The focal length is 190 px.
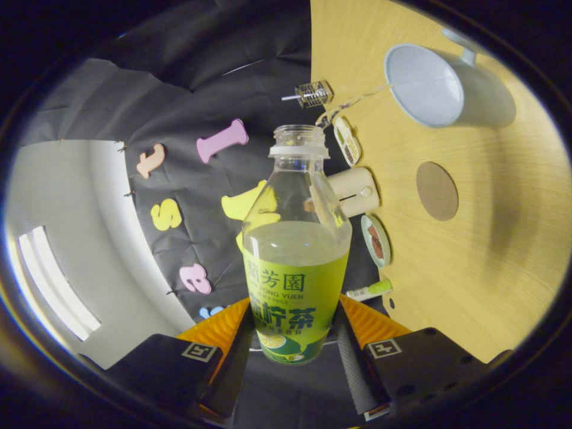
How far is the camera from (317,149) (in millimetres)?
95

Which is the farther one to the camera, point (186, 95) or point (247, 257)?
point (186, 95)

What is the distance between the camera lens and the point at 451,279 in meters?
0.25

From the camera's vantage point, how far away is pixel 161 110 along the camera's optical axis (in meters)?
0.80

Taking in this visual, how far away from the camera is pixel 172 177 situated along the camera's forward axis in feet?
3.10

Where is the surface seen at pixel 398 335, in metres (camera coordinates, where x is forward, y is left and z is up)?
(0.067, -0.058, -0.073)

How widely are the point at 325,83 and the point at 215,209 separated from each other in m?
0.83

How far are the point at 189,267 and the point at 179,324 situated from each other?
34.19 inches

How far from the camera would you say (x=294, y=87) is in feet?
2.41

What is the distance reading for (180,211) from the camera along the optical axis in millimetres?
981

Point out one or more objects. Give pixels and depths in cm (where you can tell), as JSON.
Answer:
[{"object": "cup", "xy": [432, 86]}, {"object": "bottle", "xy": [296, 250], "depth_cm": 8.5}, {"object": "coaster", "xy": [437, 191], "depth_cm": 26.5}]

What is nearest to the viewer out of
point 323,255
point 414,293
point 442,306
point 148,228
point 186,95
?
point 323,255

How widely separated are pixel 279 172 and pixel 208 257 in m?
1.07

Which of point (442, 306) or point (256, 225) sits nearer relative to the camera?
point (256, 225)

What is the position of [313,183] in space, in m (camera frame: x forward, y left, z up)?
(0.094, -0.014, 0.018)

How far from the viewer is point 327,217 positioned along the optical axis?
9.0 cm

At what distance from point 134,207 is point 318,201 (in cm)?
142.4

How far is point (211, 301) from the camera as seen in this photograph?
3.549 ft
